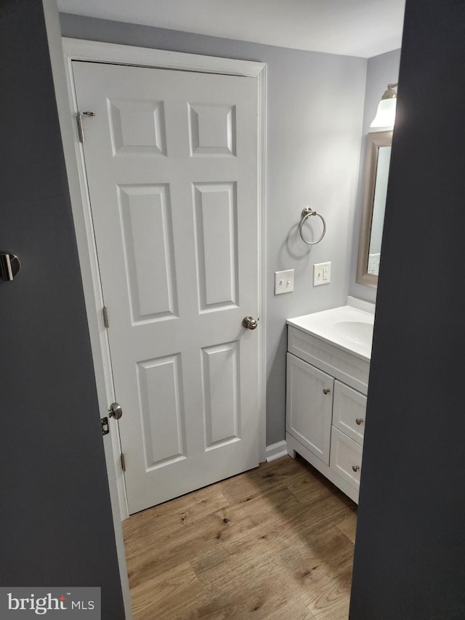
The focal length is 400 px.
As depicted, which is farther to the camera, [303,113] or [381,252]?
[303,113]

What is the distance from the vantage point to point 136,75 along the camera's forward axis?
1.52m

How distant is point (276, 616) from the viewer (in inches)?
60.1

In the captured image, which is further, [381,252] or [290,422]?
[290,422]

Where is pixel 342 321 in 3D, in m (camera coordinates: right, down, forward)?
(0.61, 0.06, 2.19)

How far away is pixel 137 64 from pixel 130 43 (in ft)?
0.24

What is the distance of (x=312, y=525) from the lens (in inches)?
75.5

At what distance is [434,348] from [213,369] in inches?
55.1

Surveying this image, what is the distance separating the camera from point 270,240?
6.63 ft

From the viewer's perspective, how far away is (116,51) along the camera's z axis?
1.47m

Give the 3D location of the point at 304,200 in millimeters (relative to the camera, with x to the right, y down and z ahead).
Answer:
(377, -568, 2066)

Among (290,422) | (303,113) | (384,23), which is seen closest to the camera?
(384,23)

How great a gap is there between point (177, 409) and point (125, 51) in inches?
61.2

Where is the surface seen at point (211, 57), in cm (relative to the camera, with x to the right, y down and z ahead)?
(-9, -105, 164)

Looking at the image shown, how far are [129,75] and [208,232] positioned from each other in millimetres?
677

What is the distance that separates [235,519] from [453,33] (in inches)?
79.6

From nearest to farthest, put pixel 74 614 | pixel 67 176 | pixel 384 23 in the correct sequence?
pixel 67 176 < pixel 74 614 < pixel 384 23

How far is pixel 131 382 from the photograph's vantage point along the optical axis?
6.03 ft

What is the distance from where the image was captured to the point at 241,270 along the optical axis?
77.1 inches

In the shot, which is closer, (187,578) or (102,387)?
(102,387)

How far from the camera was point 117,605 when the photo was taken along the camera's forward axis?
1.14 meters

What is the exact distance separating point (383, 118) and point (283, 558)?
203 centimetres

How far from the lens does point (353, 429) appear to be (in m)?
1.87
